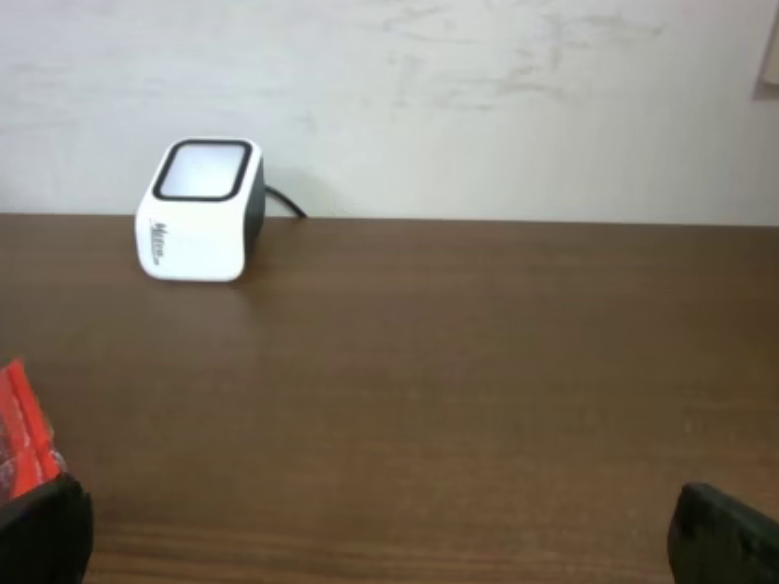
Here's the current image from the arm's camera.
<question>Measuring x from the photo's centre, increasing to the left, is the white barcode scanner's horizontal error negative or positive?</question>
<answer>positive</answer>
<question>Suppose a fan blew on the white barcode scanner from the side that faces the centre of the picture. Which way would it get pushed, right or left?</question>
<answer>left</answer>
